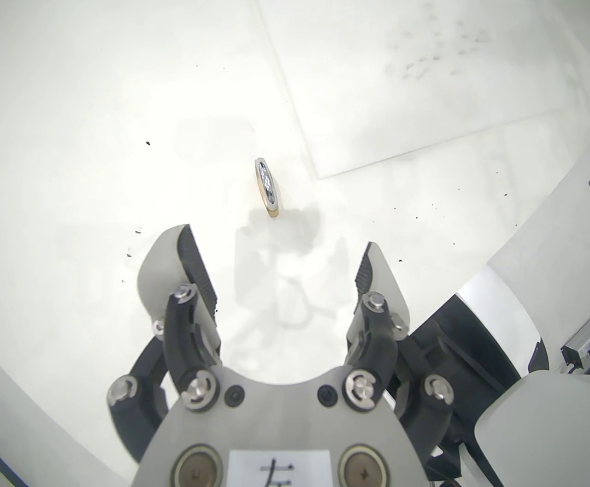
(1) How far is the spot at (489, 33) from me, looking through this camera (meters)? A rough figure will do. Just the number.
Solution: 0.19
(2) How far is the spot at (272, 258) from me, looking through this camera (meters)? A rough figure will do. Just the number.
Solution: 0.21
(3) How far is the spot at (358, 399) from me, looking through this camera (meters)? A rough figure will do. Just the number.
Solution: 0.06
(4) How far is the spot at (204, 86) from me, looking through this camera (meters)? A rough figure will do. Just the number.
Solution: 0.19
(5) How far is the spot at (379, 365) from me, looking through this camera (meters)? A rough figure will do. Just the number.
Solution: 0.07
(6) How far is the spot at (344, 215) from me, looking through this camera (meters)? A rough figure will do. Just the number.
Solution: 0.21
